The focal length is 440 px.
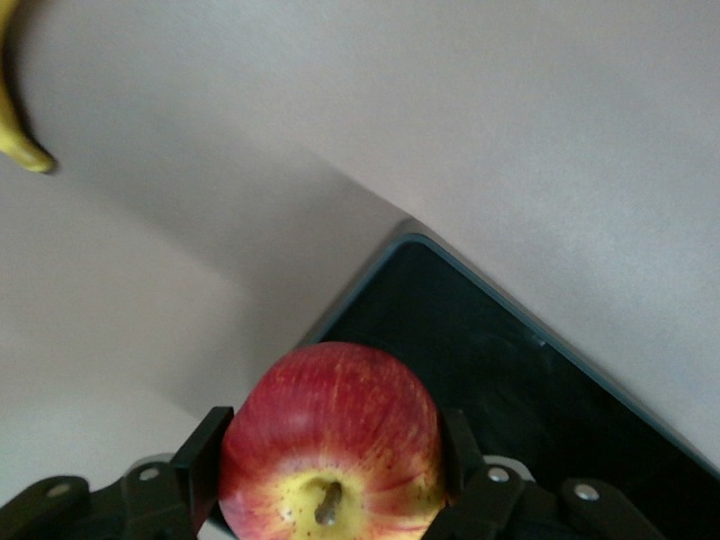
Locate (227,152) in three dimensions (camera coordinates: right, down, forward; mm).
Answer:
(-97, -88, 312)

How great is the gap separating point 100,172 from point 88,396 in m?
0.200

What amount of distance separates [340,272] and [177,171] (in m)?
0.141

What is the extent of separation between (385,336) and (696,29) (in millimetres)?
275

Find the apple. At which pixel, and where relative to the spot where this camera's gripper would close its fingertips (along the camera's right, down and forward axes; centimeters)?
(332,417), offset (0.2, -2.4, -4.7)

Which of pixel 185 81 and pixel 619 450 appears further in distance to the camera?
pixel 619 450

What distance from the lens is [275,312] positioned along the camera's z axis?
34.8cm

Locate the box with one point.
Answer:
(471,338)

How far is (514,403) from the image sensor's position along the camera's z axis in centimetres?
33.3

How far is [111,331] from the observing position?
14.25 inches

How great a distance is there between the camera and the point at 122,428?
0.393 metres

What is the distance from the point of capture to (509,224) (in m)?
0.315

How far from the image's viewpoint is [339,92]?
0.295 m

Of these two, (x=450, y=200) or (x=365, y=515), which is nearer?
(x=365, y=515)

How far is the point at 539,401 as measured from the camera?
0.332m

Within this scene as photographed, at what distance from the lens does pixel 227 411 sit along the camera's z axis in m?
0.152

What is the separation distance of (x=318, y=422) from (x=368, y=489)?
0.86 inches

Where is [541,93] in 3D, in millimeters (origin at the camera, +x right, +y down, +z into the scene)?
(118, -120, 287)

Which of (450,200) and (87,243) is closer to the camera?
(450,200)
